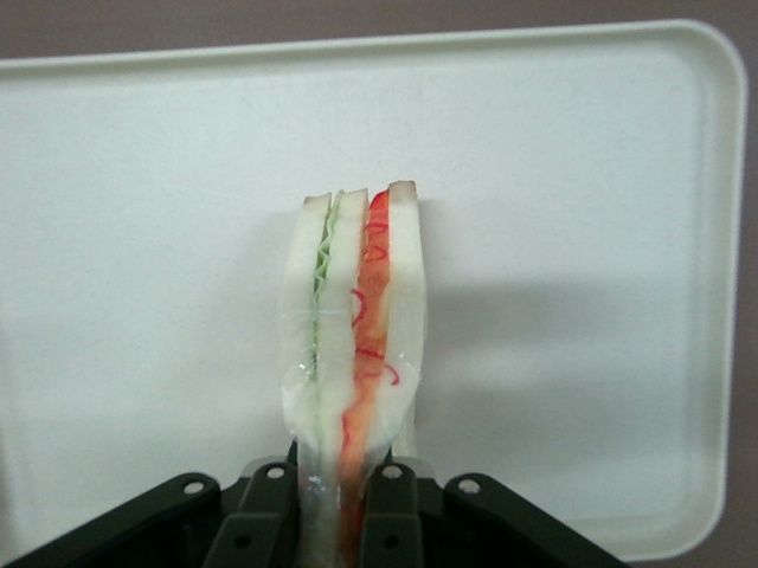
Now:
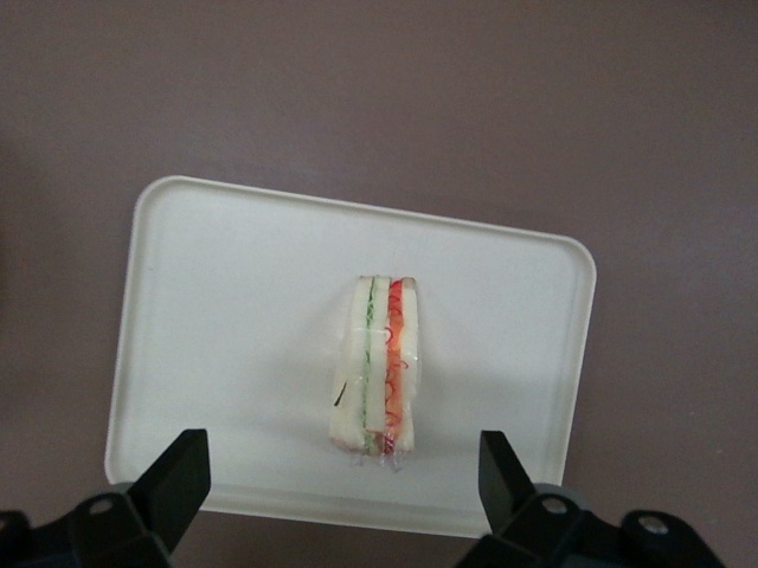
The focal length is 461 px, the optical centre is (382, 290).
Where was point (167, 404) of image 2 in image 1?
[68, 446]
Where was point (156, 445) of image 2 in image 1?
[71, 510]
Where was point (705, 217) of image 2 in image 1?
out of view
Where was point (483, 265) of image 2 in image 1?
[530, 112]
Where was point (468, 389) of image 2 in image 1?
[541, 332]
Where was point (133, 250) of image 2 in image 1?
out of view
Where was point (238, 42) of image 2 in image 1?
out of view
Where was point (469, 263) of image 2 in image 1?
[503, 113]
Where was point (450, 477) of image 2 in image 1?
[536, 474]
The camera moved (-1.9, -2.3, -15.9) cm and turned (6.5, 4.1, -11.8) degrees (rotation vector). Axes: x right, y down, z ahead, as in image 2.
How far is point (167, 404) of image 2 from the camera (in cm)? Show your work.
Same point in image 1: (68, 446)
Lens distortion: small
Corrected for the turn = (68, 446) rotated by (-6.5, -4.1, 11.8) degrees = (-31, 438)
Shift in x = -31 − 167 = -198 px
Pixels from centre = -31 − 382 = -413 px
Depth = (focal length × move right − pixels from centre × move ahead) ÷ shift = (461 × (-1.9) − (-413) × (-15.9)) ÷ (-198) = (-875.9 − 6566.7) ÷ (-198) = -7442.6 ÷ (-198) = 37.6 cm
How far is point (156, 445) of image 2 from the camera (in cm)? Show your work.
Same point in image 1: (71, 510)
Lens distortion: small
Corrected for the turn = (71, 510) rotated by (-6.5, -4.1, 11.8) degrees = (-49, 511)
Shift in x = -49 − 156 = -205 px
Pixels from centre = -49 − 382 = -431 px
Depth = (focal length × move right − pixels from centre × move ahead) ÷ shift = (461 × (-1.9) − (-431) × (-15.9)) ÷ (-205) = (-875.9 − 6852.9) ÷ (-205) = -7728.8 ÷ (-205) = 37.7 cm
